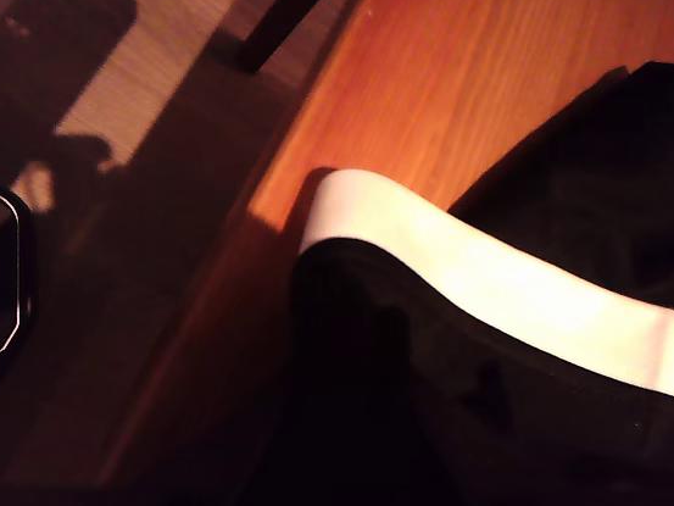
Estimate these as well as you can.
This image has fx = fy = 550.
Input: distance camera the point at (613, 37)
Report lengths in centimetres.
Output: That's 25.0 cm.
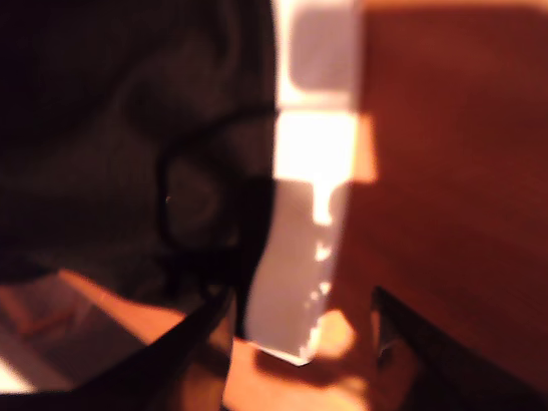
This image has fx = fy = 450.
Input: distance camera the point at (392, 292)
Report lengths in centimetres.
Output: That's 16.6 cm.
